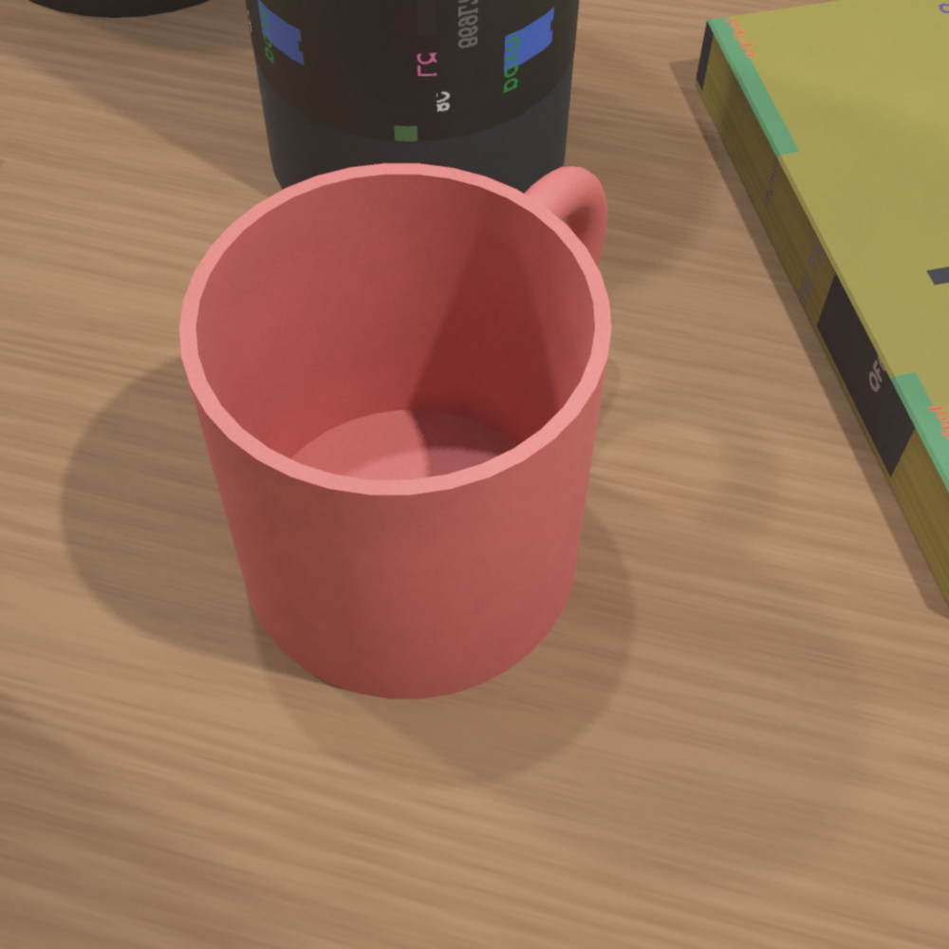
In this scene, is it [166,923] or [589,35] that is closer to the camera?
[166,923]

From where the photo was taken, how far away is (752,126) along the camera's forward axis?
1.212ft

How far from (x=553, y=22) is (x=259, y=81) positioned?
0.275 ft

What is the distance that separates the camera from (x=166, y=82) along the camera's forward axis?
1.333 ft

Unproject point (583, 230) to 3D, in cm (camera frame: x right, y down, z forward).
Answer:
(2.5, -5.6, 30.4)

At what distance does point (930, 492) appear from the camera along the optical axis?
1.003 feet

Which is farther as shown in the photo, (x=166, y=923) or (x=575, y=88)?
(x=575, y=88)

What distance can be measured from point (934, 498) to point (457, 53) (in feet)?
0.502

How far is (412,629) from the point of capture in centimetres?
26.6

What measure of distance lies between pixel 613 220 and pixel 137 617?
0.173 metres

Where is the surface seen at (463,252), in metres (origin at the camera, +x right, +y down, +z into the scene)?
(-0.002, -0.047, 0.282)

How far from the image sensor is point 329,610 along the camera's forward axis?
264mm

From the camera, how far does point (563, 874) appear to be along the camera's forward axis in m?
0.273

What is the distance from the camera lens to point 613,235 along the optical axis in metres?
0.373

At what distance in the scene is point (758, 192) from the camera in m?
0.373

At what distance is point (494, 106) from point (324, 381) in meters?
0.084

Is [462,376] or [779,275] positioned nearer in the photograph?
[462,376]

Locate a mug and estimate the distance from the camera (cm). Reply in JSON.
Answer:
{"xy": [404, 384], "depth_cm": 32.4}
